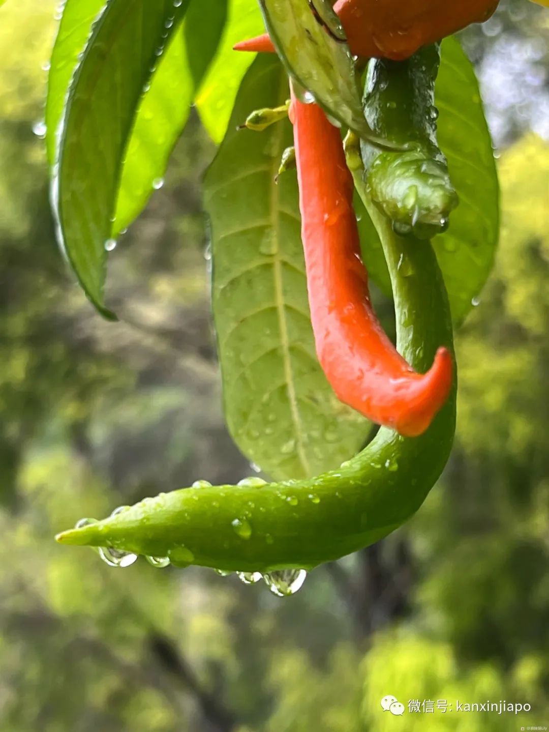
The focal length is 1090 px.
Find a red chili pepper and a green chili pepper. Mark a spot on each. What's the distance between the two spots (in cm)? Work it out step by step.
Red chili pepper: at (348, 293), depth ≈ 19.3 cm
Green chili pepper: at (329, 495), depth ≈ 19.1 cm
Difference in the image plane ≈ 3.5 cm
Depth difference = 19.3 - 19.1 = 0.2 cm
Distance = √(difference in the image plane² + depth difference²) = √(3.5² + 0.2²) = 3.5 cm
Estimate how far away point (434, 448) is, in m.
0.194
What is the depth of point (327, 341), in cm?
18.7
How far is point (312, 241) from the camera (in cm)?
20.3
